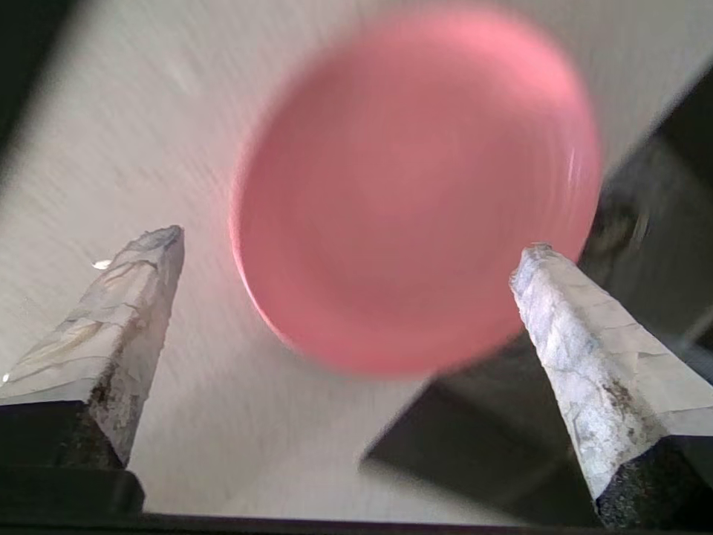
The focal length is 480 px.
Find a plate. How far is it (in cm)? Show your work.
Pixel: (415, 186)
Endpoints: (290, 345), (544, 36)
Apparent size = sqrt((544 - 290)^2 + (345 - 36)^2) = 400 px
Actual size ≈ 22.0 cm
Distance = focal length * actual size / apparent size = 480 * 22.0 / 400 = 26.4 cm
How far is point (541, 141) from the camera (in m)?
0.285
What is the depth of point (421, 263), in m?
0.307
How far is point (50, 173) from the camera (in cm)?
24.3
